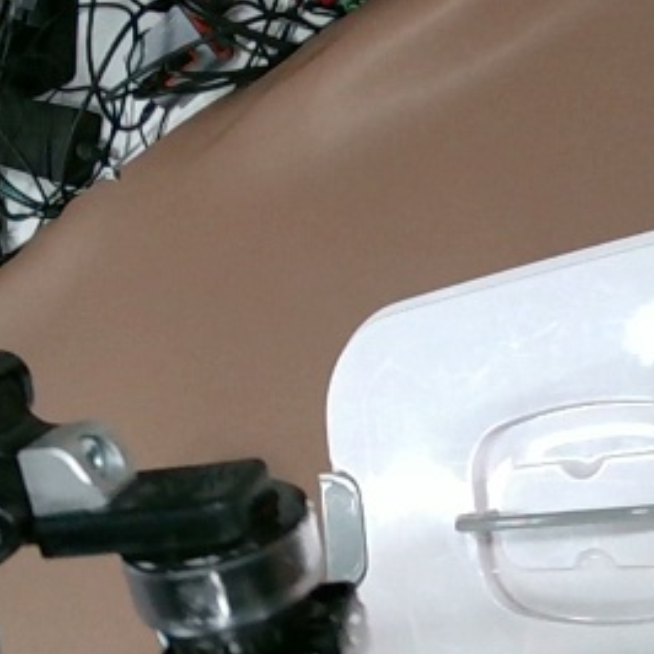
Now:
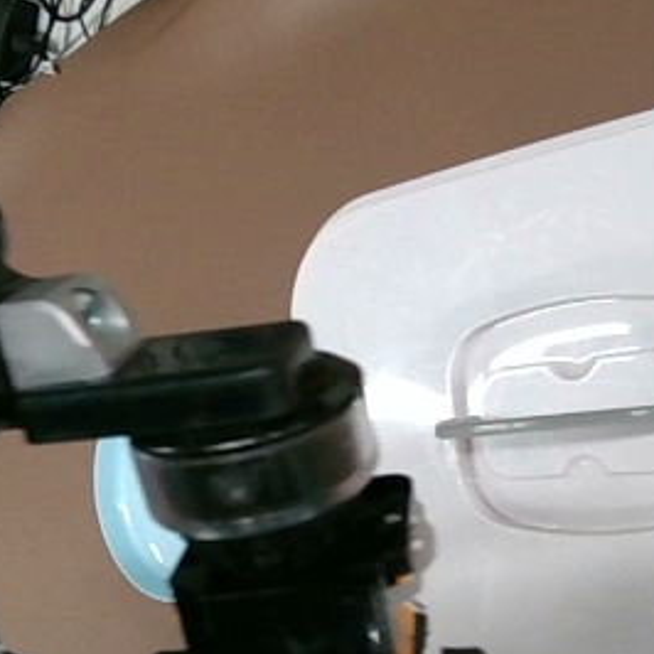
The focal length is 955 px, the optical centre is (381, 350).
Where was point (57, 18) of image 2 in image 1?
[119, 128]
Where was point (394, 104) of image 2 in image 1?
[427, 212]
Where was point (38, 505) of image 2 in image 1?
[89, 586]
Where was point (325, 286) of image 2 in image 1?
[357, 387]
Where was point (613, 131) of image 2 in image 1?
[614, 251]
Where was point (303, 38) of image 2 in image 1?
[343, 150]
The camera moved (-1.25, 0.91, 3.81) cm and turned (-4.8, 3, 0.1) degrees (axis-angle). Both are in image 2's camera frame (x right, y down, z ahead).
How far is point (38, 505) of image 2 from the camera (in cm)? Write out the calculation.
Match in image 1: (89, 586)
Lens distortion: small
Corrected for the turn = (89, 586) rotated by (4.8, -3, -0.1) degrees = (39, 507)
Shift in y = 507 − 505 = 2 px, too small to triangulate
Estimated depth ≈ 93.9 cm
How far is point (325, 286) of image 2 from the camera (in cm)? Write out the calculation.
Match in image 1: (357, 387)
Lens distortion: small
Corrected for the turn = (357, 387) rotated by (4.8, -3, -0.1) degrees = (307, 307)
Shift in y = 307 − 286 = 21 px
Pixels from centre = 307 − 350 = -43 px
Depth = (focal length × move down − pixels from centre × move ahead) / shift = (955 × 0.91 − (-43) × 3.81) / 21 = (869.05 − (-163.83)) / 21 = 1032.88 / 21 = 49.2 cm
